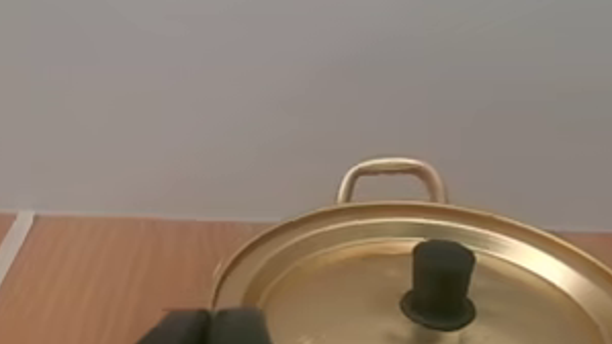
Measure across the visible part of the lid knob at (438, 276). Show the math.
Physical size ~ 3.2 cm
Endpoints: (438, 240), (438, 328)
Apparent size = 328 - 240 = 88 px
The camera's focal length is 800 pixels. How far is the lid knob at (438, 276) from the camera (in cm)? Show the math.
Depth = focal length * physical size / apparent size = 800 * 3.2 / 88 = 29.1 cm
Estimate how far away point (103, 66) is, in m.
0.463
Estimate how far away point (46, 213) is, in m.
0.501
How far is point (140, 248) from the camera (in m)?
0.471
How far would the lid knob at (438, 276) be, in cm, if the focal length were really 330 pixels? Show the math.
Depth = focal length * physical size / apparent size = 330 * 3.2 / 88 = 12.0 cm
